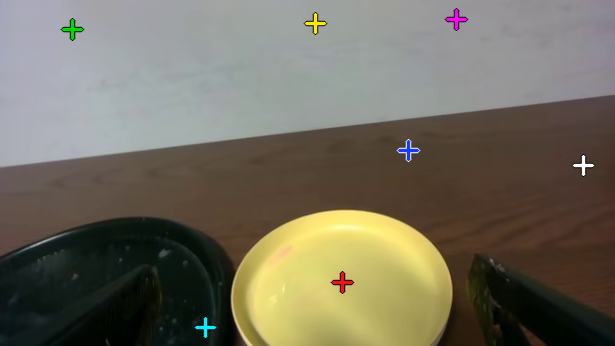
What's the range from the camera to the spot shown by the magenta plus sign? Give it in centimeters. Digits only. 51.8
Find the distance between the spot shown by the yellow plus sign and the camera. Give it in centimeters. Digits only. 52.6
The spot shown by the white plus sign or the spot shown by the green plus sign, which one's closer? spot shown by the white plus sign
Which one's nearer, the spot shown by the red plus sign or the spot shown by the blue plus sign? spot shown by the red plus sign
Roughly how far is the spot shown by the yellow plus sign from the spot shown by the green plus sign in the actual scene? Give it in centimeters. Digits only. 42.3
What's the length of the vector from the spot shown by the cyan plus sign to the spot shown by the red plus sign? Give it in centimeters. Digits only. 12.8
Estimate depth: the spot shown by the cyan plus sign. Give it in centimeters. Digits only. 27.0
